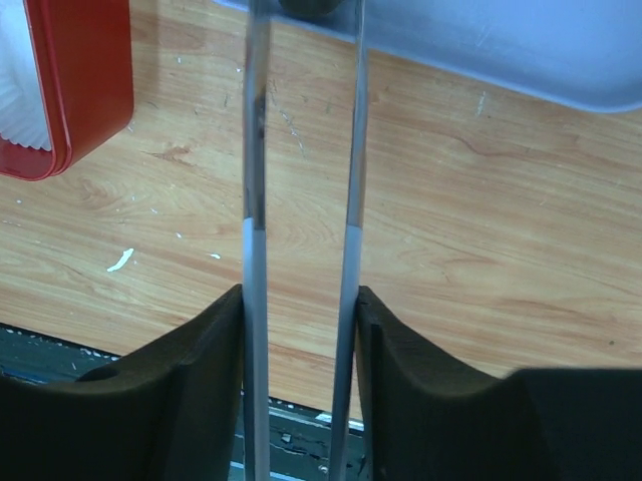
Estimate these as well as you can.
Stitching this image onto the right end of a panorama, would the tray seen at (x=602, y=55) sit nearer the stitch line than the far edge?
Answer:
No
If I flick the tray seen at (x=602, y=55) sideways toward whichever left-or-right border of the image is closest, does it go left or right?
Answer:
Right
